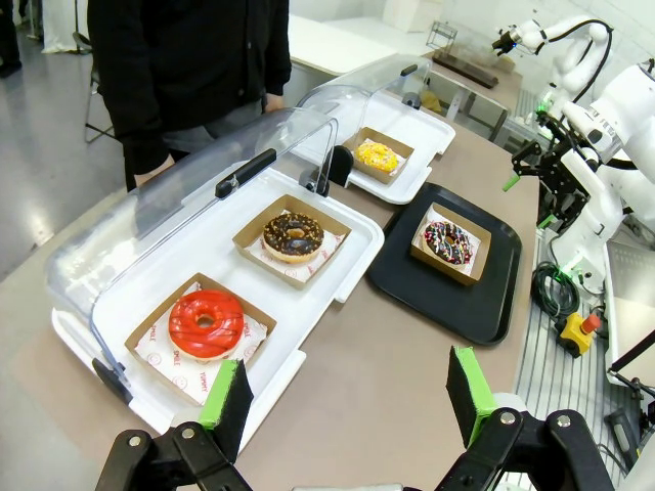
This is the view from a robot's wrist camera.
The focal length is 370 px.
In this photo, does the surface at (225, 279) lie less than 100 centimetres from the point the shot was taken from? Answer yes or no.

Yes

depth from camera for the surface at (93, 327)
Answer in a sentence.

It's roughly 27.9 centimetres from the lens.

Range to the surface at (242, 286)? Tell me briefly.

Approximately 51.4 centimetres.

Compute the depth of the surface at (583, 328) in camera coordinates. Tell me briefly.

Approximately 72.5 centimetres.

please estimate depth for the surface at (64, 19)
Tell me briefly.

About 243.8 centimetres from the camera.

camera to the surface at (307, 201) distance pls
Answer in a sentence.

The surface at (307, 201) sits about 64.5 centimetres away.

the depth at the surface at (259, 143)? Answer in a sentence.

I'd say 44.8 centimetres.

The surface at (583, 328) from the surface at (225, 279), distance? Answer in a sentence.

It's about 79.9 centimetres.

